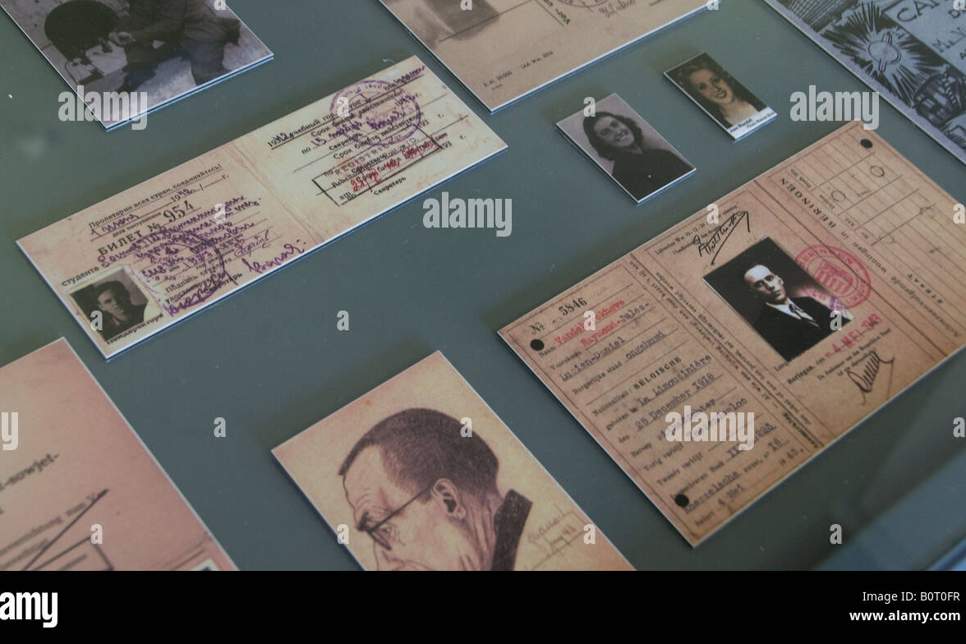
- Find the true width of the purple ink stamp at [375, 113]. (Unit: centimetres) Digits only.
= 3.7
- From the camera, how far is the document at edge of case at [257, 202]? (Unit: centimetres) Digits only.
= 61.0
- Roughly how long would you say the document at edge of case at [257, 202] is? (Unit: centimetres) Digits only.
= 17.2
